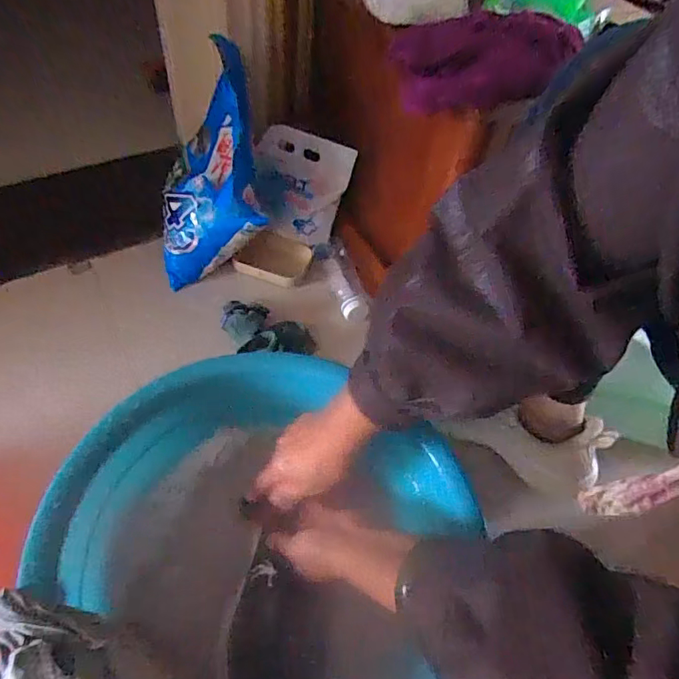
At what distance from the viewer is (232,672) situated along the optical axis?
454mm

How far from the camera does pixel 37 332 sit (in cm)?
75.5

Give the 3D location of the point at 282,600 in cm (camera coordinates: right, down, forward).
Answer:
(-5.9, 26.9, 50.3)

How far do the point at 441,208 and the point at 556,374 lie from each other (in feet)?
0.474

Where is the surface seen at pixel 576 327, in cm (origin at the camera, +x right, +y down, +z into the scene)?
(15.4, -0.7, 33.6)

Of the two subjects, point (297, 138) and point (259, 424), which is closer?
point (259, 424)

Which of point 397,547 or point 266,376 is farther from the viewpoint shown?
point 266,376

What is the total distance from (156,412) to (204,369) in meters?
0.068

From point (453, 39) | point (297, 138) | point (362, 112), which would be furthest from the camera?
point (297, 138)

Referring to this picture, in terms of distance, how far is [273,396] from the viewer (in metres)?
0.581

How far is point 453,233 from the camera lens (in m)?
0.369

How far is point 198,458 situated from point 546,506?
44.1 centimetres

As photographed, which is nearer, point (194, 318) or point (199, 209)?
point (199, 209)

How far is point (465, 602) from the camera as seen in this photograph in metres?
0.320

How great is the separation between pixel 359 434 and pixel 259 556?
0.653 ft

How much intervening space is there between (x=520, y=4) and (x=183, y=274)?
1.884 ft

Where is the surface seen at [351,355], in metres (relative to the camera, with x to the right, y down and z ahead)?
(0.018, 0.027, 0.819)

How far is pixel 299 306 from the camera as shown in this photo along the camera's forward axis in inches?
33.75

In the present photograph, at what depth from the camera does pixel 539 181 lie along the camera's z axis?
29.3 cm

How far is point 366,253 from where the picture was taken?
32.92 inches

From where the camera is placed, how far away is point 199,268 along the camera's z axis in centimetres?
80.9

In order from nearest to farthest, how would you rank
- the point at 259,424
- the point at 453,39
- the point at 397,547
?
the point at 397,547, the point at 453,39, the point at 259,424

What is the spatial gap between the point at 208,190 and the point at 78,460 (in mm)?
428
